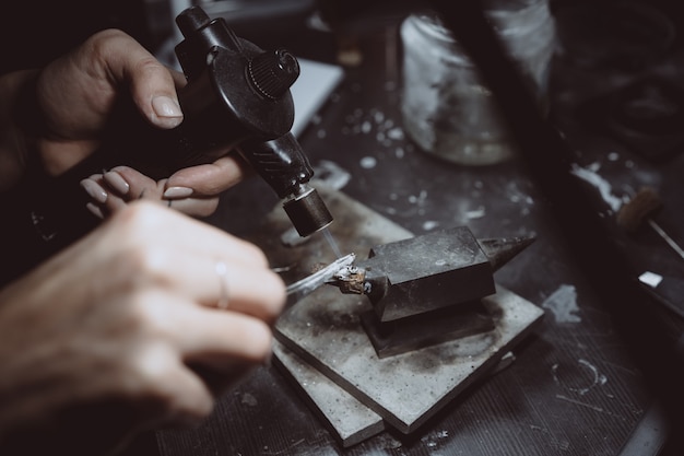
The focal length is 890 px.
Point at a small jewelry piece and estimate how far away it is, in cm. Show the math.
Pixel: (223, 284)
Opposite edges: (222, 261), (224, 308)
Apparent size = √((224 − 222)² + (308 − 261)²) = 47 px
Physical size ≈ 1.8 cm
Distance = focal length × physical size / apparent size = 890 × 1.8 / 47 = 34.1 cm
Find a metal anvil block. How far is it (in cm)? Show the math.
Pixel: (426, 273)
Opposite edges: (364, 285), (490, 261)
Apparent size = √((490 − 364)² + (285 − 261)²) = 128 px
Physical size ≈ 6.2 cm
Distance = focal length × physical size / apparent size = 890 × 6.2 / 128 = 43.1 cm
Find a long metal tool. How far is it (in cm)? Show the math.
Pixel: (317, 279)
Opposite edges: (285, 304), (355, 255)
Apparent size = √((355 − 285)² + (304 − 255)²) = 85 px
Physical size ≈ 4.3 cm
Distance = focal length × physical size / apparent size = 890 × 4.3 / 85 = 45.0 cm
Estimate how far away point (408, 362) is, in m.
0.444
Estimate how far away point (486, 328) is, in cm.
45.4
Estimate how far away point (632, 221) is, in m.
0.525
